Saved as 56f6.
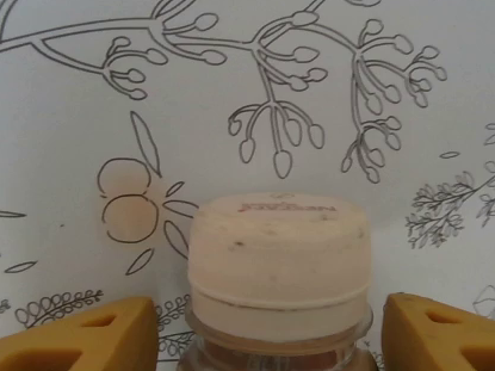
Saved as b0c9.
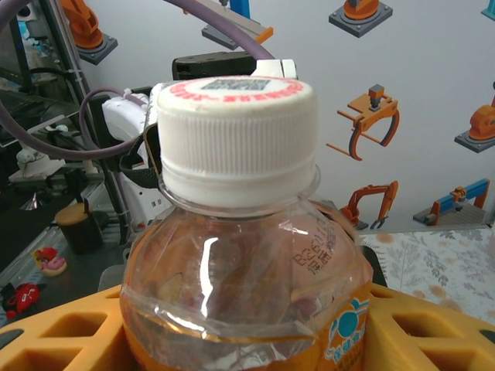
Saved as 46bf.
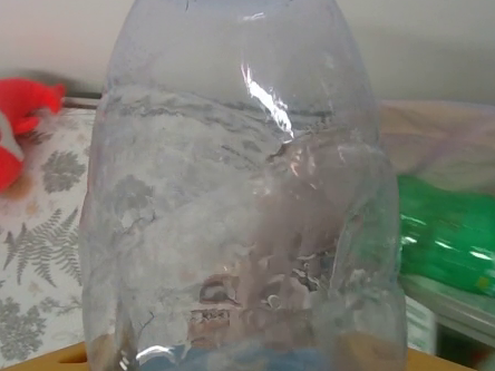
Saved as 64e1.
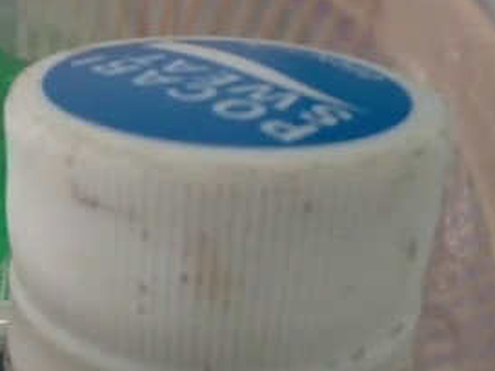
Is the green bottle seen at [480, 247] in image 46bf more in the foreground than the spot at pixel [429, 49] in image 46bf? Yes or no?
yes
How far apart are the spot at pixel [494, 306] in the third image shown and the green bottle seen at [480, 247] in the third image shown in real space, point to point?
About 0.043 m.
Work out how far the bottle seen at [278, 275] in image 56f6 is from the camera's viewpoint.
Maybe 0.076 m.
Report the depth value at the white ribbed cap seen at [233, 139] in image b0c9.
It's 0.058 m away.
